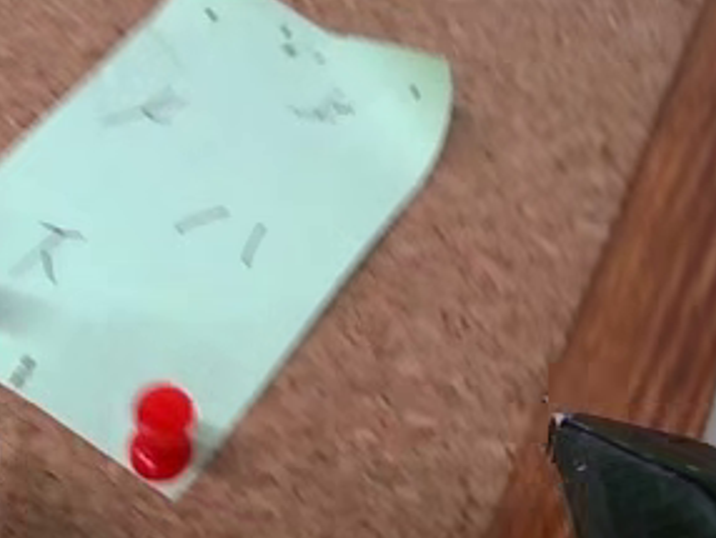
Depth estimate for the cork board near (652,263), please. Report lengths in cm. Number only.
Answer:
13.4
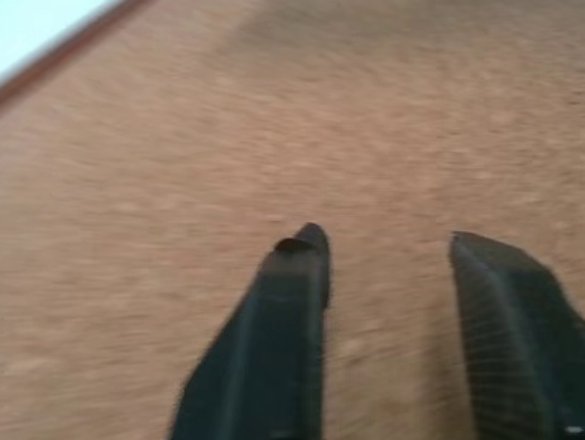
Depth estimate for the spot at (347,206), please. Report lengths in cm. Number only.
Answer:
15.6
